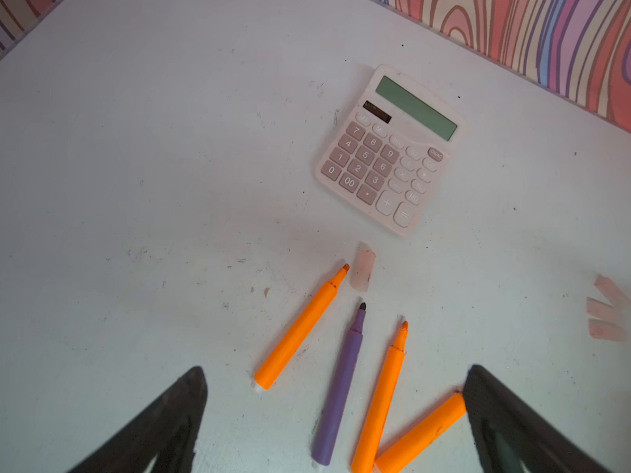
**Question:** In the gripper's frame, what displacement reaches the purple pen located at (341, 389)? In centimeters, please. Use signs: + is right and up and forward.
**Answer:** (+0.6, -11.8, +7.9)

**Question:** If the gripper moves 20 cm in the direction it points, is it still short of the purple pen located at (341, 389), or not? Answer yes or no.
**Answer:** No

